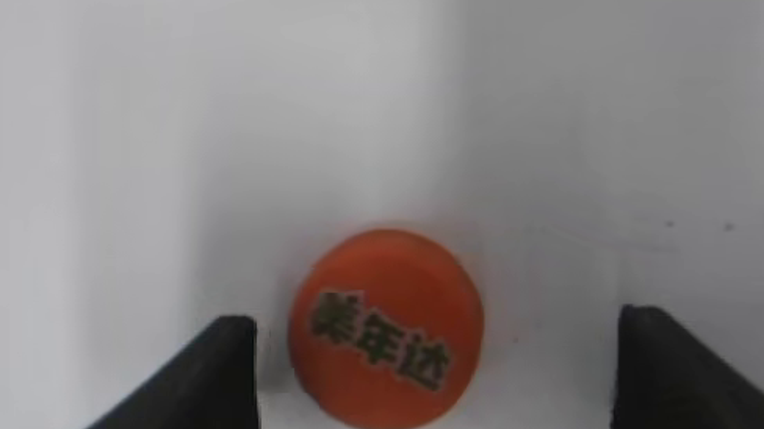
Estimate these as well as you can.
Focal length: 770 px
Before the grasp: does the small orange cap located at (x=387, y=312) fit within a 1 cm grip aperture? No
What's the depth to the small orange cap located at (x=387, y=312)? 0.100 m
